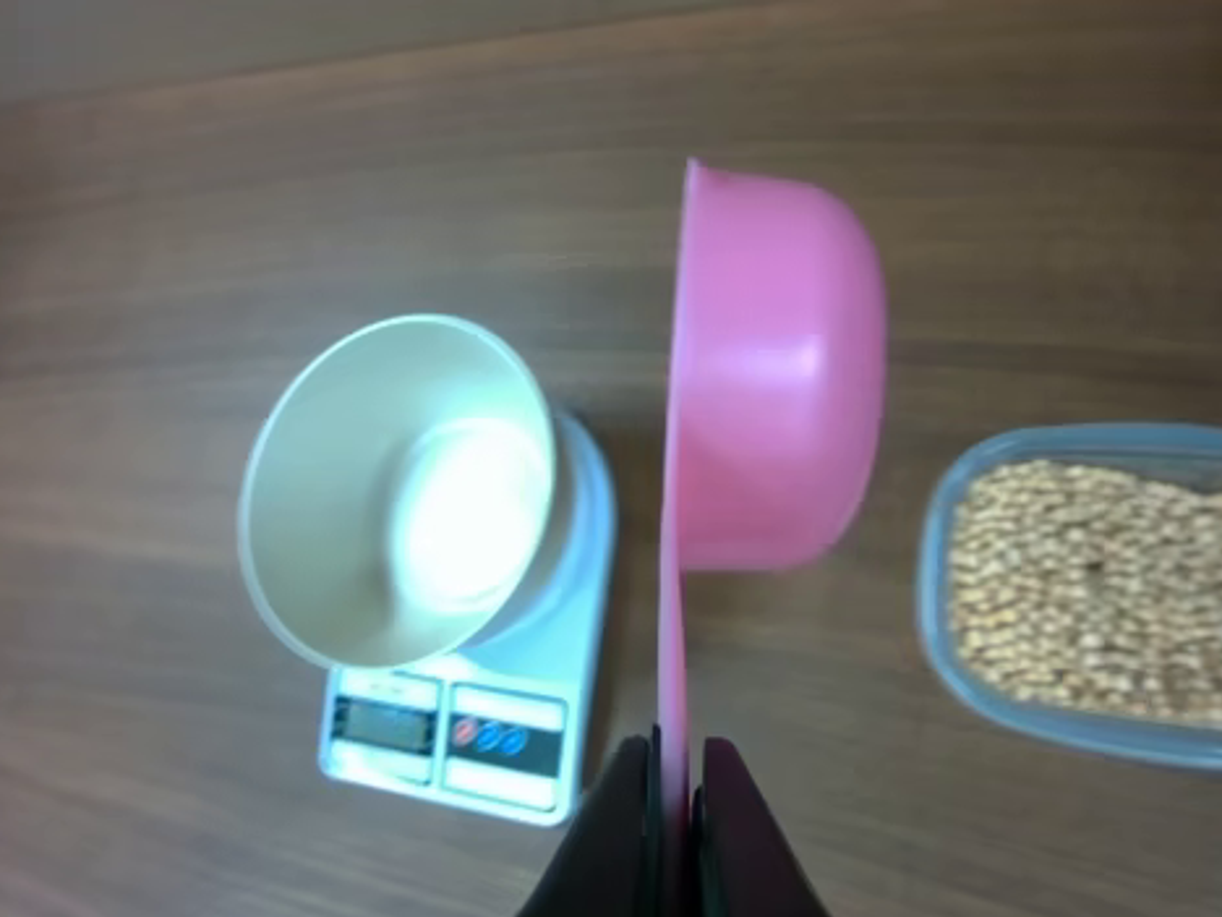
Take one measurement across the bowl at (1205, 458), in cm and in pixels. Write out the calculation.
Physical size ≈ 12.2 cm
Opposite edges: (1158, 761), (1188, 426)
Size in the image = √((1188 - 1158)² + (761 - 426)²) = 336 px
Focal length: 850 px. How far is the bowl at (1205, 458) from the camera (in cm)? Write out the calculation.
Depth = focal length × physical size / size in the image = 850 × 12.2 / 336 = 30.9 cm
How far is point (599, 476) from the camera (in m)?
0.445
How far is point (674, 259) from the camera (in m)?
0.488
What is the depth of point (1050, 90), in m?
0.443
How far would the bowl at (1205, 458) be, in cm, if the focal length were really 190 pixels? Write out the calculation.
Depth = focal length × physical size / size in the image = 190 × 12.2 / 336 = 6.9 cm
